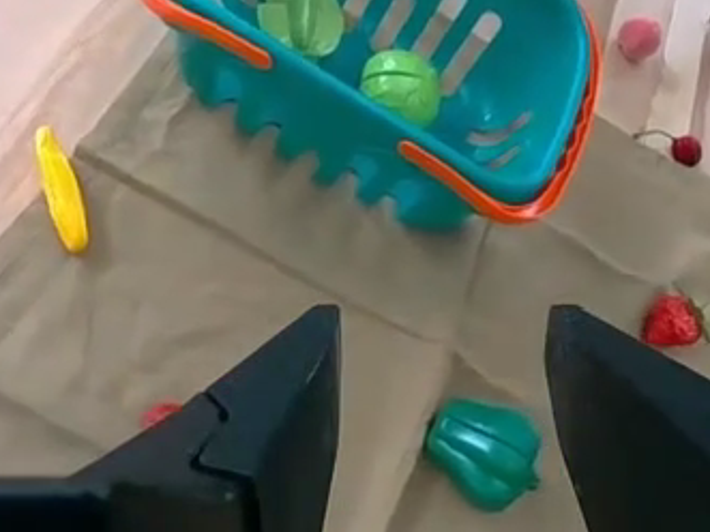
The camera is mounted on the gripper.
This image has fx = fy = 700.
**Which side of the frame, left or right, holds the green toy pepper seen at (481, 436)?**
right

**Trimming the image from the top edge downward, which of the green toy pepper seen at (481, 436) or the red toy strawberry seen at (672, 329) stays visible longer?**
the green toy pepper

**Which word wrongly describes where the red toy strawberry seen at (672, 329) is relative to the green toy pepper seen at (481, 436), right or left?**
left

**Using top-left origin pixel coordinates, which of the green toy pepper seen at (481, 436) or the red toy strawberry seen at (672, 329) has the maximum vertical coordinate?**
the green toy pepper

